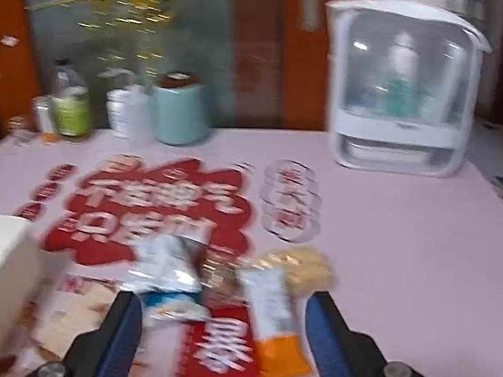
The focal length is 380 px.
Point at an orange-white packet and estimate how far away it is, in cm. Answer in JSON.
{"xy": [281, 356], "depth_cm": 34.5}
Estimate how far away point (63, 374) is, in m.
0.070
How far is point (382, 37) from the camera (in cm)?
54.2
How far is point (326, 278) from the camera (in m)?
0.426
